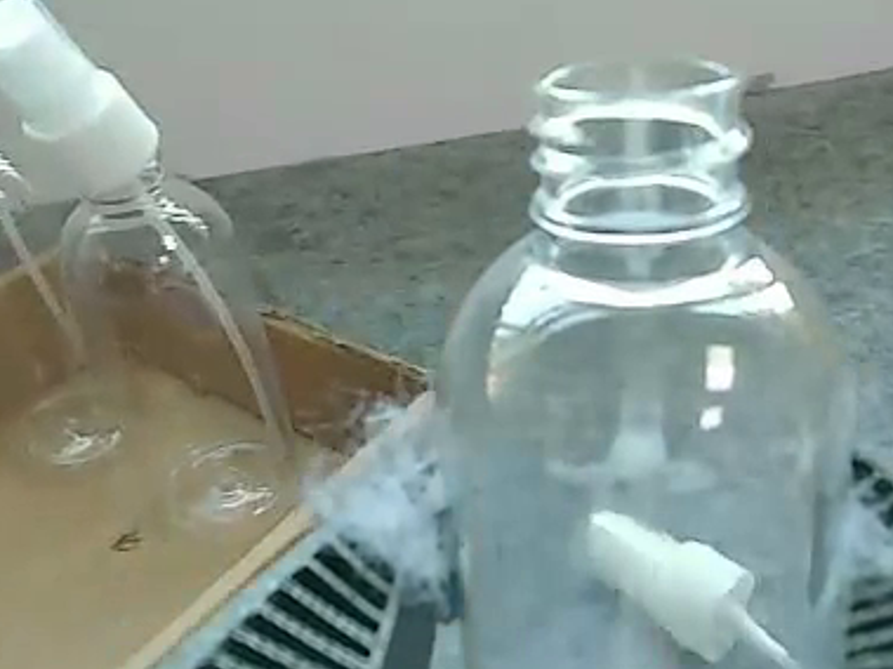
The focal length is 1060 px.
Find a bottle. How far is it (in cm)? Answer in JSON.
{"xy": [644, 469], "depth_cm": 10.7}
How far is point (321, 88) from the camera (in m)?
0.450
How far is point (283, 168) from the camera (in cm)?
46.4
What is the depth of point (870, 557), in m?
0.107
